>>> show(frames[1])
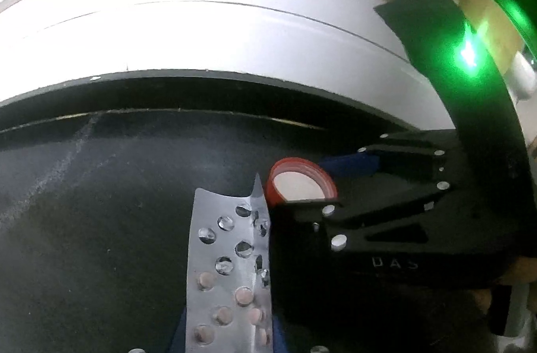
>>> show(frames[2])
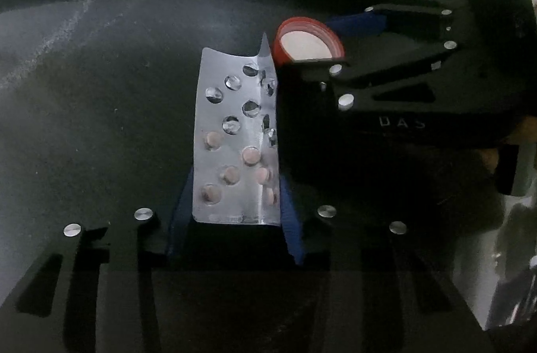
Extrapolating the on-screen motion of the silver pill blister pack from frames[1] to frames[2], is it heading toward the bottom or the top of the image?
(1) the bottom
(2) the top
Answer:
(2) the top
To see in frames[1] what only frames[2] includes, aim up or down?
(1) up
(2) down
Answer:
(2) down
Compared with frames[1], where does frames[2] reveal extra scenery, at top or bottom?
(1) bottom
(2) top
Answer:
(1) bottom
